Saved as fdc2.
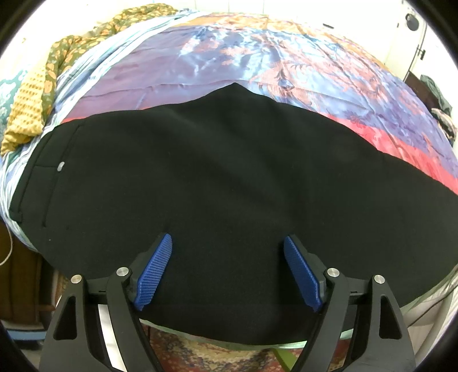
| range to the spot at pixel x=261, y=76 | 10 inches |
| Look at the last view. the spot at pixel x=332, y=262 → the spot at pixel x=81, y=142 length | 10 inches |
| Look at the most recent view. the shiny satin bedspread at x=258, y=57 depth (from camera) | 12 inches |
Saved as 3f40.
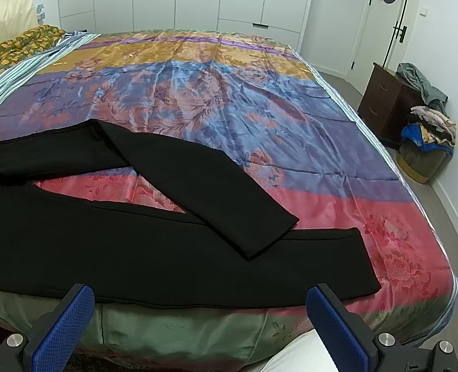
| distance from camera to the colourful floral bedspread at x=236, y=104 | 28 inches |
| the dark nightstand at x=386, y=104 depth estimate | 64 inches |
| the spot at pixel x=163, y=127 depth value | 23 inches |
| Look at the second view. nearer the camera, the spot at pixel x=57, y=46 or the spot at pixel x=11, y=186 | the spot at pixel x=11, y=186 |
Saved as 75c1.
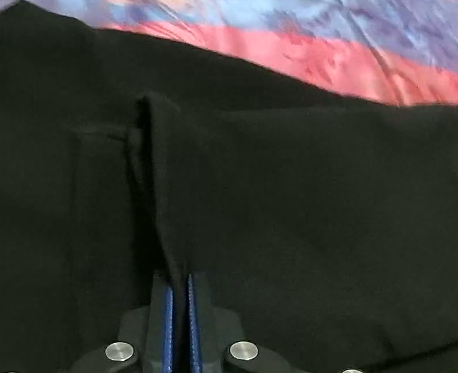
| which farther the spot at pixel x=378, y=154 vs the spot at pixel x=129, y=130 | the spot at pixel x=378, y=154 |
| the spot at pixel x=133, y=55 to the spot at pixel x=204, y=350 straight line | 6 inches |
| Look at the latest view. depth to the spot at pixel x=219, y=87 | 7 inches |
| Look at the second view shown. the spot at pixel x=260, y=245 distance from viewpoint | 15 inches |
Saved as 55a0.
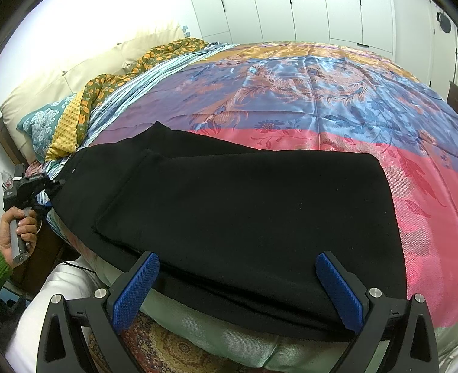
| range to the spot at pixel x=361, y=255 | 4 inches |
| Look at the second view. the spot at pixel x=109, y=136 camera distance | 20 inches |
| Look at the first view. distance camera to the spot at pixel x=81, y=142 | 5 inches |
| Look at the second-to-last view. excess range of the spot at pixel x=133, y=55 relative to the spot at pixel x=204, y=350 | 4 inches |
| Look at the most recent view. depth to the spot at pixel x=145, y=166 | 9 inches |
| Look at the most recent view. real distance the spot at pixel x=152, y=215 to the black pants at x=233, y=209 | 3 inches |
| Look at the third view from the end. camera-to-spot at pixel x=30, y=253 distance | 11 inches |
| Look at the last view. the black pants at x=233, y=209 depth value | 6 inches |
